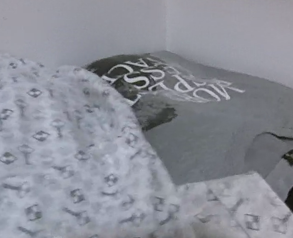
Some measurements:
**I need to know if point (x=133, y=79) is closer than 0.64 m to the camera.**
Yep

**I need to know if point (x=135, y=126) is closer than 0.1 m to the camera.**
Nope

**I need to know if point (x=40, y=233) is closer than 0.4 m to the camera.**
Yep

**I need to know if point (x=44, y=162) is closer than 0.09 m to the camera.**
Nope

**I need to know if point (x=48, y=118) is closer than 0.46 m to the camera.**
Yep

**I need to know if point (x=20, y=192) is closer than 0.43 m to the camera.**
Yep

